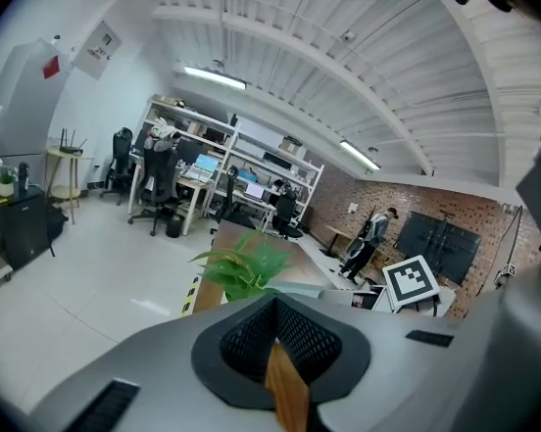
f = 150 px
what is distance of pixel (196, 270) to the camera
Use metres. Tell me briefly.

1.4 m or so.

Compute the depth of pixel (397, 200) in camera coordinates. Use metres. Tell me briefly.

Around 2.8 m.

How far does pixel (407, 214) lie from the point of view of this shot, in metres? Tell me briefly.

It's roughly 2.5 m from the lens.

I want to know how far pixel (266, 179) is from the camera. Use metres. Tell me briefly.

Around 4.4 m.

